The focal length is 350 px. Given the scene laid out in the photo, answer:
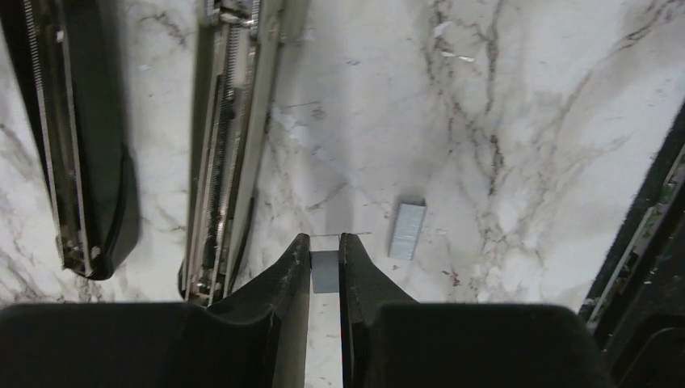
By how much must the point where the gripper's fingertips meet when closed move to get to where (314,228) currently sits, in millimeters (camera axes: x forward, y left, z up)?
(33, 9, 3)

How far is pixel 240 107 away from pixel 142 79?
0.055 metres

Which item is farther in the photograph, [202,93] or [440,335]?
[202,93]

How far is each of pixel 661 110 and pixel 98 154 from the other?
0.232 meters

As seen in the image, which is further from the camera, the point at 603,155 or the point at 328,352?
the point at 328,352

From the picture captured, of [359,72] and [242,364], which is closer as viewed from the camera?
[242,364]

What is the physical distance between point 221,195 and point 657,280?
22.8 centimetres

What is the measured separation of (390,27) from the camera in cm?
13.0

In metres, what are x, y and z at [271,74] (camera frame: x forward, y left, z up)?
(0.129, 0.027, 0.045)

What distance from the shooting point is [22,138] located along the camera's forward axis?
0.165 meters

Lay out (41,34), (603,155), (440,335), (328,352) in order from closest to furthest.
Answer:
1. (440,335)
2. (41,34)
3. (603,155)
4. (328,352)

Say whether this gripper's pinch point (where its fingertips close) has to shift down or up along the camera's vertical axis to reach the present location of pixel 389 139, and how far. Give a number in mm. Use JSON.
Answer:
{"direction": "up", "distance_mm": 44}

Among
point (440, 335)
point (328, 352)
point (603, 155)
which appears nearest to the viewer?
point (440, 335)

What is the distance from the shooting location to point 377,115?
0.486 ft

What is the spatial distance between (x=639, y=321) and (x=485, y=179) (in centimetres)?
14.3

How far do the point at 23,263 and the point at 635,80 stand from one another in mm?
329

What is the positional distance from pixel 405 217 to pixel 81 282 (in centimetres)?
20.4

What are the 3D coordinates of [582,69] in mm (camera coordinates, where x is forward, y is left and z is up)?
(134, -91, 49)

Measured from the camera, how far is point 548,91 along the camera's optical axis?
139 millimetres

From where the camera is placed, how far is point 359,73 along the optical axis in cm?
14.0

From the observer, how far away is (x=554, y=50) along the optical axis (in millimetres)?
131

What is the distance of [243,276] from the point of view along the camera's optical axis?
20.3 cm

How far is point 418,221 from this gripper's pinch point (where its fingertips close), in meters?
0.046

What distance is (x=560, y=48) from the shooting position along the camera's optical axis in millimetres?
130

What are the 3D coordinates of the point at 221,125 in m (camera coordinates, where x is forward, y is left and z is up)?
(0.130, 0.046, 0.027)

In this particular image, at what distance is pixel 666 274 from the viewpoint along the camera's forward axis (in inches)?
7.24

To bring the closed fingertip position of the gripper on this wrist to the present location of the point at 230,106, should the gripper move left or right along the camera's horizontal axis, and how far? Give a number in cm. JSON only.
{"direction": "left", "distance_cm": 3.4}
